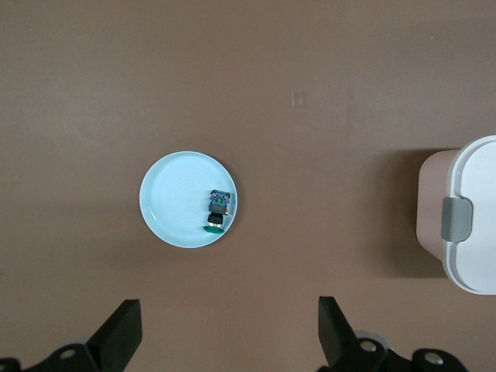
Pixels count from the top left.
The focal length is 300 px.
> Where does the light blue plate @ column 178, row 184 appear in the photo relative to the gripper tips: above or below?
above
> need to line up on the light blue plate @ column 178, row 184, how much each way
left: 128 mm / up: 36 mm
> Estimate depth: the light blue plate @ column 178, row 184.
574 mm
